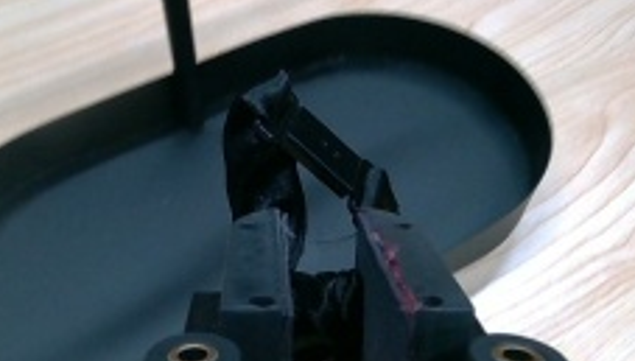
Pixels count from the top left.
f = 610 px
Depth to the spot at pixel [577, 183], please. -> Depth: 311 millimetres.
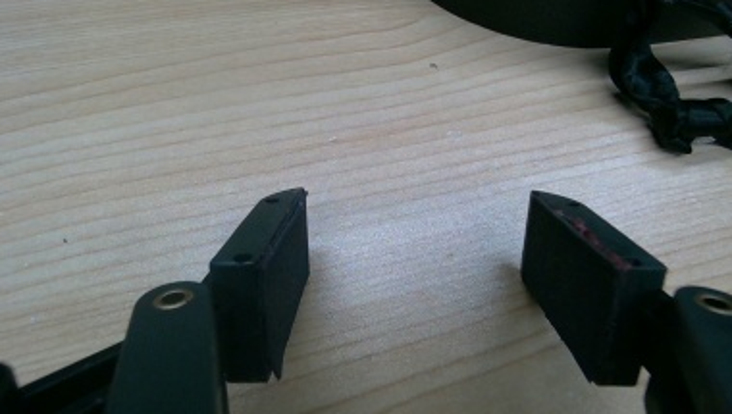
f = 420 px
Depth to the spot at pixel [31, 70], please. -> Depth: 145 millimetres.
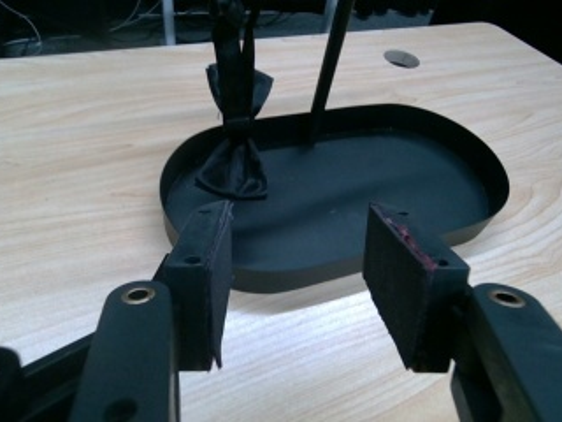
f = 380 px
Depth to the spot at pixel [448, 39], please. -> Depth: 591 millimetres.
